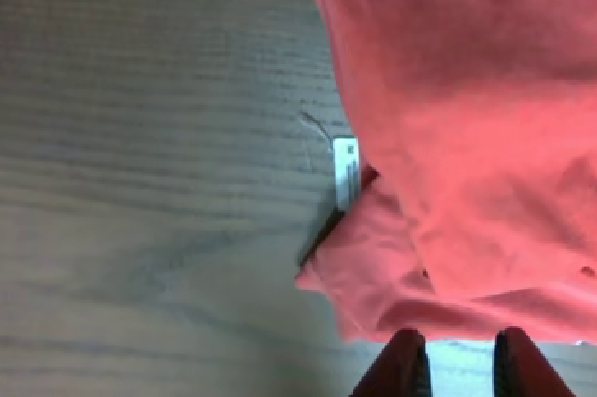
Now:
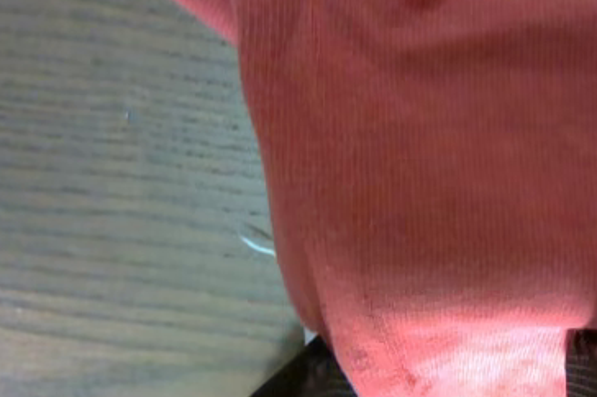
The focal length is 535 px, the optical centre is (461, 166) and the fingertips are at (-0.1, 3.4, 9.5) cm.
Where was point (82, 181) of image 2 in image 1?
[191, 85]
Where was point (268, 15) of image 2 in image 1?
out of view
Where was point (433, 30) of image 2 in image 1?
out of view
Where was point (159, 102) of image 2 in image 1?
[245, 24]
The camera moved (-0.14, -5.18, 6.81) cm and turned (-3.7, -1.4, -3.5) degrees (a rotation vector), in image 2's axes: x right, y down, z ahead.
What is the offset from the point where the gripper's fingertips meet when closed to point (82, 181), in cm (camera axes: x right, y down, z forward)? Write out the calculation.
Same point in image 1: (191, 85)
Lens distortion: small
Corrected for the turn = (191, 85) rotated by (3.7, 1.4, 3.5) degrees = (210, 34)
Disparity in y = 34 - 181 = -147 px
Pixels from centre = 34 - 166 = -132 px
Depth = (focal length * move down - pixels from centre * move ahead) / disparity = (535 * (-5.18) - (-132) * 6.81) / (-147) = (-2771.3 - (-898.92)) / (-147) = -1872.38 / (-147) = 12.7 cm
Right of the camera = (x - centre x) * depth / focal length = (82 - 461) * 12.7 / 535 = -9.0 cm
Down from the camera = (y - centre y) * depth / focal length = (181 - 166) * 12.7 / 535 = 0.4 cm
Offset = (right, down, depth) - fingertips = (-9.0, 0.4, 12.7) - (-0.1, 3.4, 9.5) = (-8.9, -3.0, 3.2) cm
Between the fingers? no
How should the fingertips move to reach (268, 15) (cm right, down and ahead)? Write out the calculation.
Same point in image 1: out of view, so can't triangulate
Estimated depth ≈ 8.5 cm
Right of the camera = (x - centre x) * depth / focal length = (268 - 461) * 8.5 / 535 = -3.1 cm
Down from the camera = (y - centre y) * depth / focal length = (15 - 166) * 8.5 / 535 = -2.4 cm
Offset = (right, down, depth) - fingertips = (-3.1, -2.4, 8.5) - (-0.1, 3.4, 9.5) = (-3.0, -5.8, -1.0) cm
Between the fingers? no
